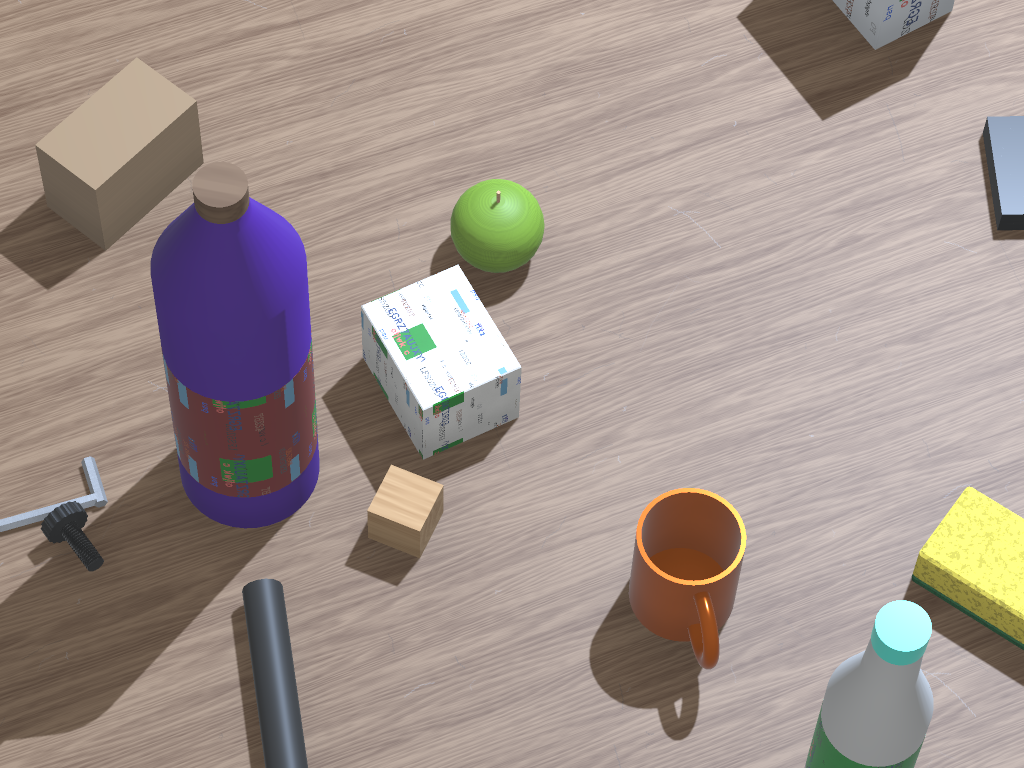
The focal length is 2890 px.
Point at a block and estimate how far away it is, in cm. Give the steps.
Pixel: (120, 153)
Opposite edges: (54, 211), (186, 93)
Apparent size = √((186 − 54)² + (211 − 93)²) = 177 px
Actual size ≈ 12.0 cm
Distance = focal length × actual size / apparent size = 2890 × 12.0 / 177 = 195.9 cm
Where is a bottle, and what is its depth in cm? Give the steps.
Pixel: (878, 697)
Opposite edges: (830, 677), (933, 705)
Apparent size = √((933 − 830)² + (705 − 677)²) = 107 px
Actual size ≈ 5.8 cm
Distance = focal length × actual size / apparent size = 2890 × 5.8 / 107 = 156.7 cm
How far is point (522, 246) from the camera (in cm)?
187.3
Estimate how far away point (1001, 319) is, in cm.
190.1
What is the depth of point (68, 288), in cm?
189.5
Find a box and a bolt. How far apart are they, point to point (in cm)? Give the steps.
Box: at (441, 361), depth ≈ 180.0 cm
Bolt: at (71, 532), depth ≈ 178.1 cm
Difference in the image plane ≈ 25.0 cm
Depth difference = 180.0 − 178.1 = 1.9 cm
Straight-line distance = √(difference in the image plane² + depth difference²) = √(25.0² + 1.9²) = 25.1 cm
